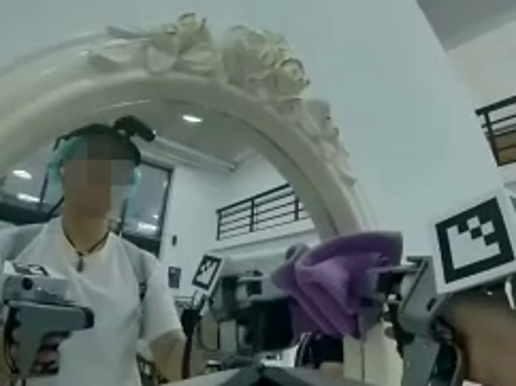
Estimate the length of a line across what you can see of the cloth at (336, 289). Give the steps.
Physical span ≈ 13.3 cm
Edge pixels: (299, 314), (401, 248)
Span in pixels = √((401 − 299)² + (314 − 248)²) = 121 px
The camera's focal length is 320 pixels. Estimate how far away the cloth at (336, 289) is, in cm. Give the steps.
Distance = focal length × physical span ÷ span in pixels = 320 × 13.3 ÷ 121 = 35.2 cm
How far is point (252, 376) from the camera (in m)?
0.099
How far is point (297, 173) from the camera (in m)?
0.377
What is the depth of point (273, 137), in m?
0.343
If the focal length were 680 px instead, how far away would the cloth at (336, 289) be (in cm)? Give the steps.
Distance = focal length × physical span ÷ span in pixels = 680 × 13.3 ÷ 121 = 74.7 cm
